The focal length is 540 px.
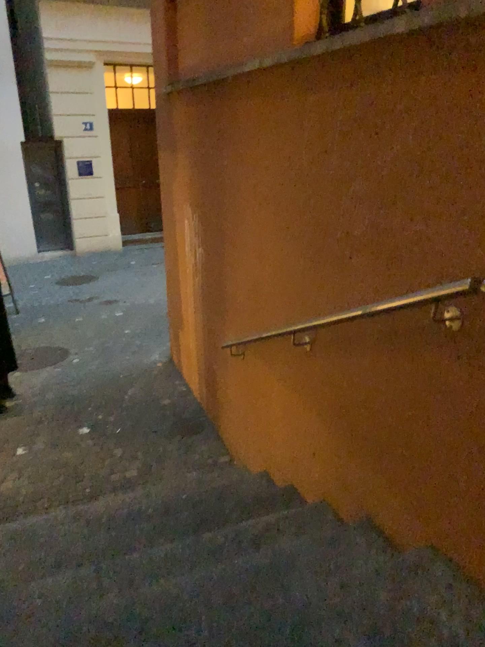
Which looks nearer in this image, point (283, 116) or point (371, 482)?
point (371, 482)

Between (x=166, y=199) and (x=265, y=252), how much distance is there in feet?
6.81

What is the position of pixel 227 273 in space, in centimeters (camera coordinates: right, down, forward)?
(-9, -27, 334)

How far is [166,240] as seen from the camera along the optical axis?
4.68 m

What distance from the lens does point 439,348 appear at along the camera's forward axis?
1573mm

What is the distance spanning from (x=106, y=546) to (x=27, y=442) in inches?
76.0

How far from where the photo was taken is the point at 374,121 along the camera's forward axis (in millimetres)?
1734

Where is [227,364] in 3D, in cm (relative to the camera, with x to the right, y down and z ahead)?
(-9, 32, 355)

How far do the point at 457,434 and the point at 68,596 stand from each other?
1447mm

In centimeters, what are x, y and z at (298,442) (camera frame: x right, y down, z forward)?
(28, 62, 263)

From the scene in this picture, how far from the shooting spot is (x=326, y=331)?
227 cm

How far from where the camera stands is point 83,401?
15.1ft

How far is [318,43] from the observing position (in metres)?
1.92

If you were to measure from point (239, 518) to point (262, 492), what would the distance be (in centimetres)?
38

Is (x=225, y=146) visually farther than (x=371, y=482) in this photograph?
Yes

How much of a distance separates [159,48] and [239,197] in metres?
2.19

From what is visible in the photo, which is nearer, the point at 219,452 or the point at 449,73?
the point at 449,73

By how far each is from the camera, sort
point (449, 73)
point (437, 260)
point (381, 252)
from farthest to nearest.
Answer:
point (381, 252) → point (437, 260) → point (449, 73)

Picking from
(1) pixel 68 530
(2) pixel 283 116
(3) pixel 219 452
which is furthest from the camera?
(3) pixel 219 452

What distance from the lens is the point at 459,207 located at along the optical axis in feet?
4.69

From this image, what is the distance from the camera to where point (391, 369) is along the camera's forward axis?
5.95 feet

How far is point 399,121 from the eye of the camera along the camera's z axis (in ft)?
5.30

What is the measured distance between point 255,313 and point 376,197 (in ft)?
4.32
